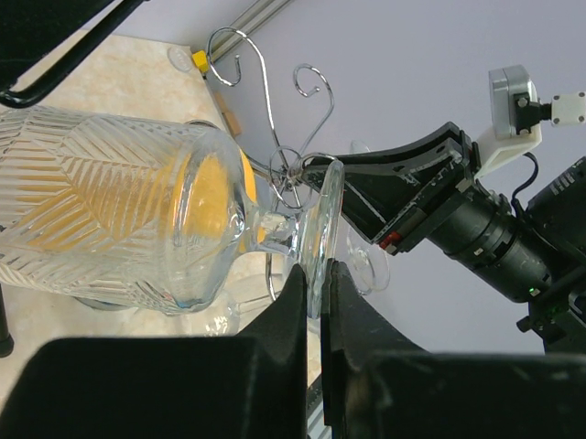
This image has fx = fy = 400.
Is point x=440, y=69 in excess of 1000 millimeters from the lens? Answer: no
Is point x=526, y=231 in excess of 200 millimeters from the lens? Answer: yes
Is point x=515, y=128 in excess of 100 millimeters from the lens? Answer: yes
Is point x=158, y=248 in excess of 100 millimeters from the lens? Answer: yes
Is point x=208, y=31 in excess of 400 millimeters from the lens? Answer: yes
Is point x=353, y=101 in excess of 920 millimeters from the lens? Answer: no
How far is point x=158, y=248 from point x=515, y=128 (mm)? Use a full sentence. Answer: The actual distance between point x=158, y=248 and point x=515, y=128 is close to 232 millimeters.
Estimate the camera's range to point x=468, y=98. [mm] Use a full sentence. Answer: Measured from the camera, point x=468, y=98 is 628 millimeters away.
